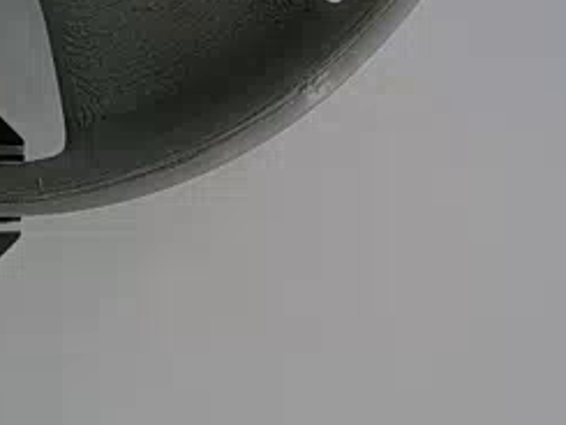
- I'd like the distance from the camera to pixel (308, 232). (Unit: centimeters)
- around 22.4 cm
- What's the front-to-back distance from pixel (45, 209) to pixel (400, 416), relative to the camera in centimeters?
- around 12.3 cm
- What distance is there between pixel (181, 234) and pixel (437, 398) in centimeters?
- around 14.1 cm
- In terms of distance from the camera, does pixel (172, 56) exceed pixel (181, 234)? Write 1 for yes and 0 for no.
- 0
